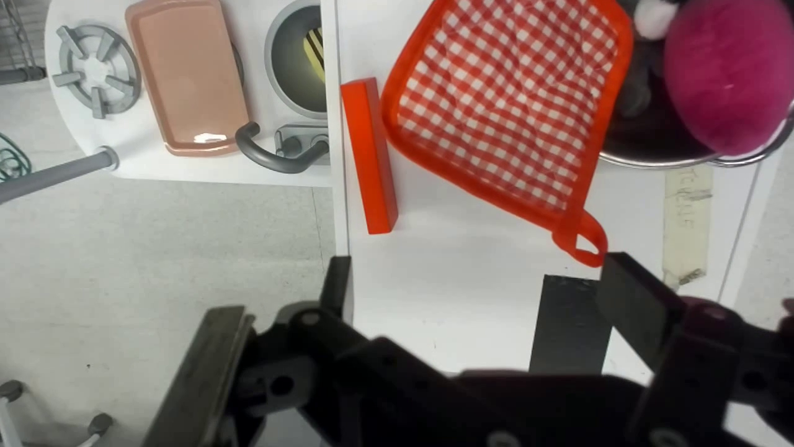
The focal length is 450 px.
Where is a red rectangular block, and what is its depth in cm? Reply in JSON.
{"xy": [371, 158], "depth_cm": 26.3}
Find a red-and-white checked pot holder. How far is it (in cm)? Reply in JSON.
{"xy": [508, 99], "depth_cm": 20.7}
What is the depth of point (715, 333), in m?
0.109
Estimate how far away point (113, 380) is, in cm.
165.6
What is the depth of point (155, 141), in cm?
74.4
